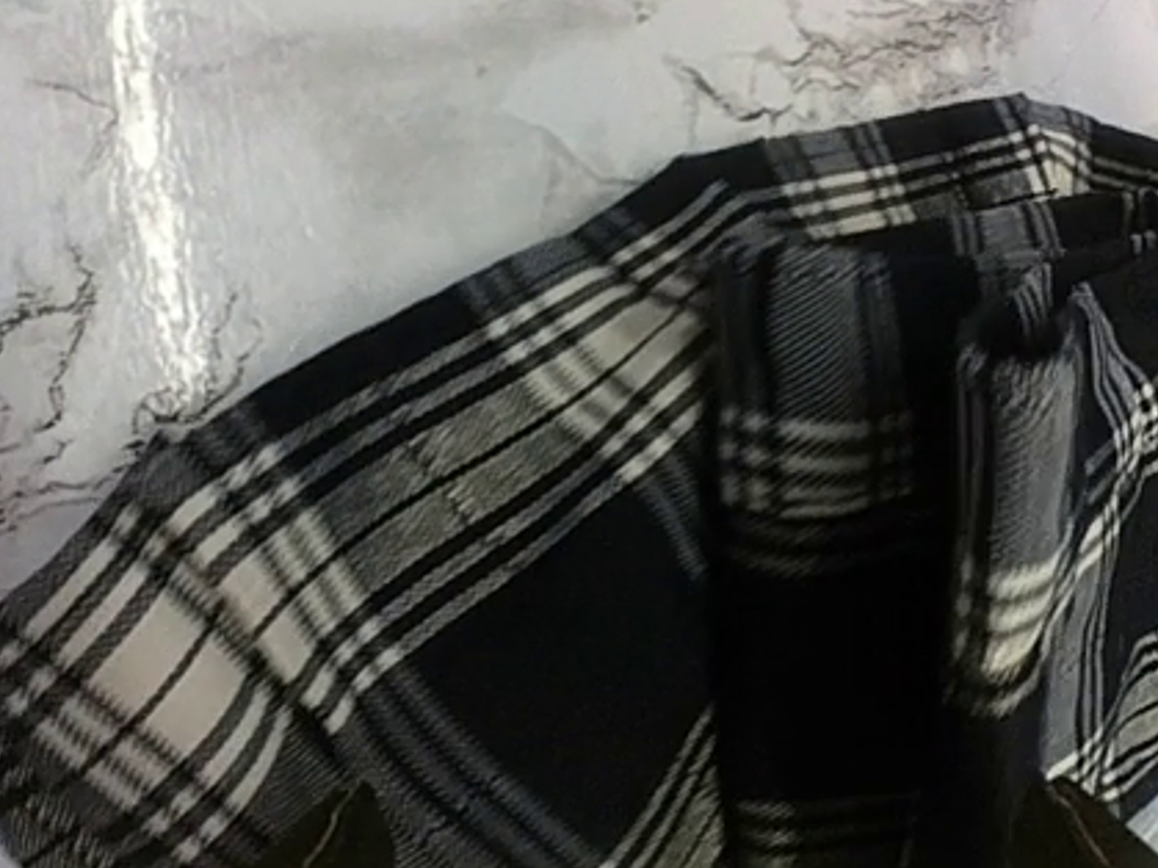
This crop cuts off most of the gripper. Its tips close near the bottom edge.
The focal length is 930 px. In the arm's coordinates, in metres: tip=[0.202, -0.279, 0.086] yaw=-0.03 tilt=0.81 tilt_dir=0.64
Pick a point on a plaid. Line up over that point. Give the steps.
Plaid: at (587, 659)
Going straight down, the gripper lands at: (474, 708)
Error right in the image ≈ 0.021 m
Error up in the image ≈ 0.006 m
Image right, in the arm's axes = (cos(yaw), sin(yaw)) = (cos(-0.03), sin(-0.03)) = (1.000, -0.030)
Image up, in the arm's axes = (-sin(yaw), cos(yaw)) = (0.030, 1.000)
Move = error right · image right + error up · image up = 0.021 · (1.000, -0.030) + 0.006 · (0.030, 1.000) = (0.021, 0.005) m
New position = tip + move = (0.202, -0.279) + (0.021, 0.005) = (0.223, -0.274) m
Distance to move = √(0.021² + 0.005²) = 0.022 m
Lined up before moving (within 0.02 m)? 0.022 ≥ 0.02, so no
